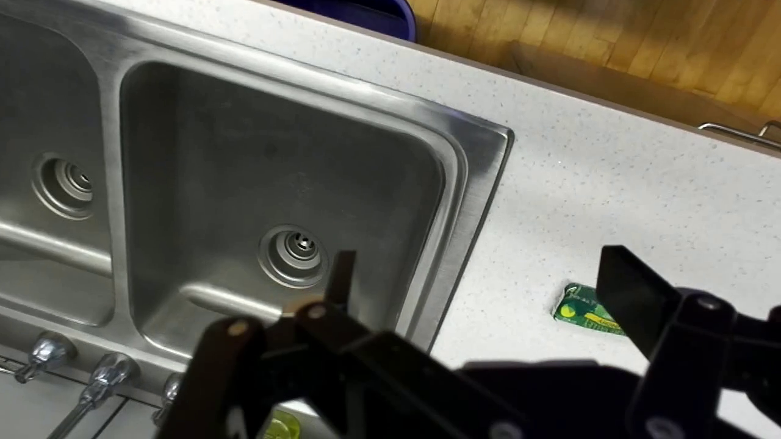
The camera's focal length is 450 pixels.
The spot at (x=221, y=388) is 36.5 centimeters above the counter.
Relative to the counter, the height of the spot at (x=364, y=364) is 35.7 centimeters.
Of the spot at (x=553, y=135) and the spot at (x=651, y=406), the spot at (x=651, y=406) is higher.
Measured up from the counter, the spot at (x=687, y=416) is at 36.4 centimeters.
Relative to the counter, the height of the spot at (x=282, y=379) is 34.7 centimeters.
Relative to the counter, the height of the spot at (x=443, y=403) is 36.7 centimeters.
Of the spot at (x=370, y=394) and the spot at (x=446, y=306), the spot at (x=446, y=306) is lower.
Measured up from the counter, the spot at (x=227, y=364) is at 35.8 centimeters.
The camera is 42.0 centimeters above the counter.
